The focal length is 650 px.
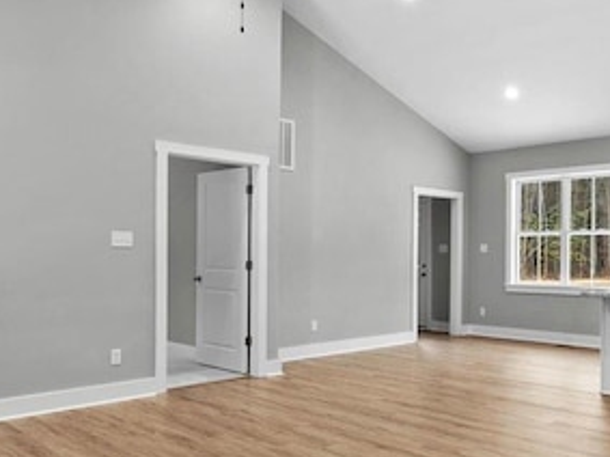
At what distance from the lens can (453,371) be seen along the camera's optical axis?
21.1 ft

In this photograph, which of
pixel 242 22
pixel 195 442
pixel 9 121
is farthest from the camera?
pixel 242 22

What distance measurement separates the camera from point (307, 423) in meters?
4.61

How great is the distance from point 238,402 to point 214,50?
3115 millimetres

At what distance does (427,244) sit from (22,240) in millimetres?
6414

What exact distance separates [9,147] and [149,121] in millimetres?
1072

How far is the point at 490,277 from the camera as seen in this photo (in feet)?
30.4

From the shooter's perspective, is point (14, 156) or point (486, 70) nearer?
point (14, 156)

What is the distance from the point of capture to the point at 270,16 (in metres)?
6.60

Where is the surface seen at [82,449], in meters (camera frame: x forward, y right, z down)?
(4.21, -1.32, 1.35)

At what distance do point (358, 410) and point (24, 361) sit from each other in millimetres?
2480

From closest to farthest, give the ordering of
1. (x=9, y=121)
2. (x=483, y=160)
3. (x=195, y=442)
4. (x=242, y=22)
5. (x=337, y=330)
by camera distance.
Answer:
(x=195, y=442) → (x=9, y=121) → (x=242, y=22) → (x=337, y=330) → (x=483, y=160)

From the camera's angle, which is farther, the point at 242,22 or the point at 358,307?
the point at 358,307

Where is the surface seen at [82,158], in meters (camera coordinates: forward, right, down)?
(5.45, -1.67, -0.53)

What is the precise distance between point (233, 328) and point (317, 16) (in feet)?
11.5

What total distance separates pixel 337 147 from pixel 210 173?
63.6 inches

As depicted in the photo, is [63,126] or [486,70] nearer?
[63,126]

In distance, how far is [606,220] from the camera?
8038mm

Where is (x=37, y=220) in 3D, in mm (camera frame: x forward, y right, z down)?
(5257, -1929, -44)

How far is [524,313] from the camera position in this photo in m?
8.75

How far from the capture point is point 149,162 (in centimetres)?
576

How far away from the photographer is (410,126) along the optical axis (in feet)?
28.5

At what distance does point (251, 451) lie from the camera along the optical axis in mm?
4000
